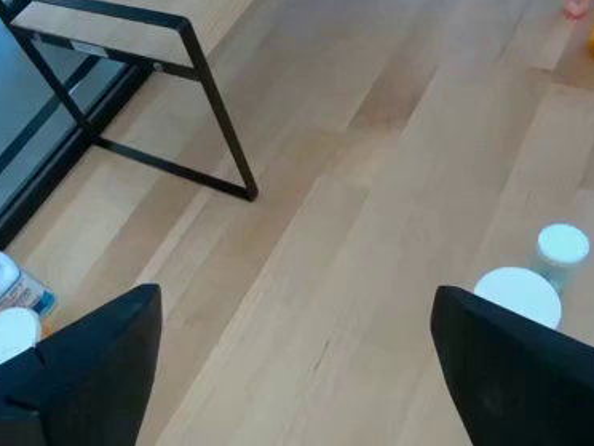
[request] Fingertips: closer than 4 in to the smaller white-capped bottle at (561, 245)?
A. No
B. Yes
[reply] A. No
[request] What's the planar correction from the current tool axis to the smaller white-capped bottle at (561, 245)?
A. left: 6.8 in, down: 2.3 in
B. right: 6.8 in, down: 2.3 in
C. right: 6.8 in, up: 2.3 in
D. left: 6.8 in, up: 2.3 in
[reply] B. right: 6.8 in, down: 2.3 in
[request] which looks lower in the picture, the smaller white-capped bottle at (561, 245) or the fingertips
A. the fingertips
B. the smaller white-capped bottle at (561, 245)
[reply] A. the fingertips
